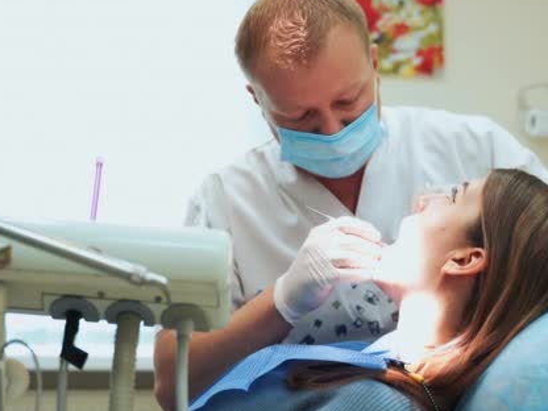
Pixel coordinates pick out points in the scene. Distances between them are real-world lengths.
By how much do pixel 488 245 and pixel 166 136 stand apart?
1.67m

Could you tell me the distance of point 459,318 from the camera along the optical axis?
148 centimetres

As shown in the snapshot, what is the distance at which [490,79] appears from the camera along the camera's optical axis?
3.40 metres

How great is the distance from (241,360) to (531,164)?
0.70 metres

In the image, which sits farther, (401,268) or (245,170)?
(245,170)

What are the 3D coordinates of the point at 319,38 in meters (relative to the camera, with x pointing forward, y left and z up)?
(1.57, -0.08, 0.28)

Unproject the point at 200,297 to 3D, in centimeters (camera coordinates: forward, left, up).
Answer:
(102, 8, -10)

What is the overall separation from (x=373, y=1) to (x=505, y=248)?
1.98 metres

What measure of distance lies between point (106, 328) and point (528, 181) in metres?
1.66

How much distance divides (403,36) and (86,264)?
8.45ft

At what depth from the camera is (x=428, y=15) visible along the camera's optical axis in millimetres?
3303

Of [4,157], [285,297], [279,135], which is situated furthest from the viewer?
[4,157]

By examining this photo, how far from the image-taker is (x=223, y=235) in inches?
40.1

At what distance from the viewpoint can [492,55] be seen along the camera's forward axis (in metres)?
3.41

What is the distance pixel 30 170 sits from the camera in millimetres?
2865

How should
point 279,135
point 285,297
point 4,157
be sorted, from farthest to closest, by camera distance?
point 4,157 → point 279,135 → point 285,297

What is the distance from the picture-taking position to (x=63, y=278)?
971mm

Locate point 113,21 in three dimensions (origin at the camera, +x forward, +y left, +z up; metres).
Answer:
(2.99, 0.51, 0.59)

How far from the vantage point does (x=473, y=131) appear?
6.12 ft

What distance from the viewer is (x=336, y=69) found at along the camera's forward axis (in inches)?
62.2

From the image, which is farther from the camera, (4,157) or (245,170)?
(4,157)

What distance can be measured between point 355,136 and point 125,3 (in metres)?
1.55
